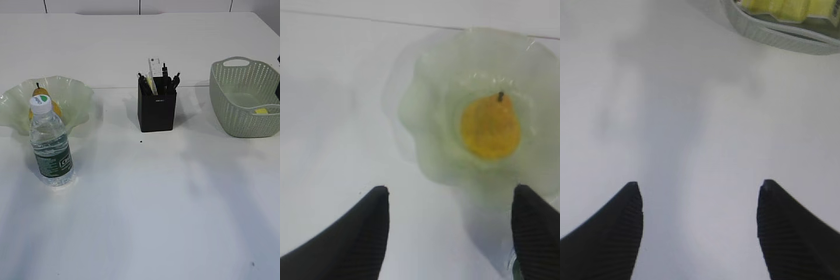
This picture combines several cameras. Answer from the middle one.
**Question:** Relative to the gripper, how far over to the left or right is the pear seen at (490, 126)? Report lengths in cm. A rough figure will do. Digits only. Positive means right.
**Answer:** 4

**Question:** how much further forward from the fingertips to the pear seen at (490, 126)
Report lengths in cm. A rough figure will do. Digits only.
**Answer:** 18

